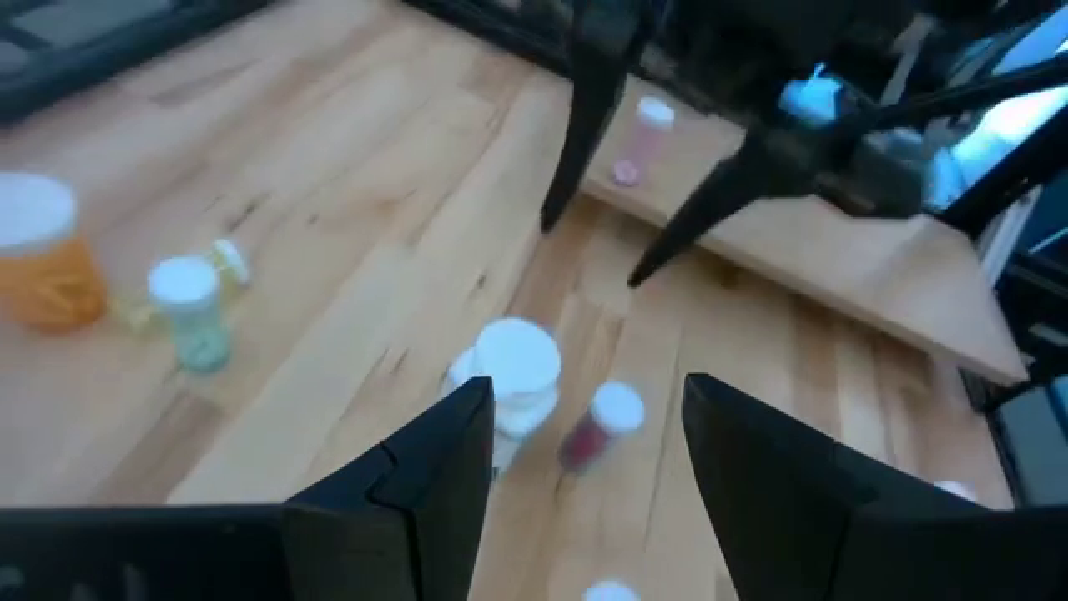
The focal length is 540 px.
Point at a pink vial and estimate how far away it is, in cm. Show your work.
Location: (654, 122)
Opposite edges: (627, 185), (661, 100)
Size in pixels = √((661 - 627)² + (185 - 100)²) = 92 px
True size ≈ 6.5 cm
Depth = focal length × true size / size in pixels = 540 × 6.5 / 92 = 38.2 cm
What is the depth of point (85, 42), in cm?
37.2
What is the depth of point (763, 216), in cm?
44.9
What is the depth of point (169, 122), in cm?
37.1
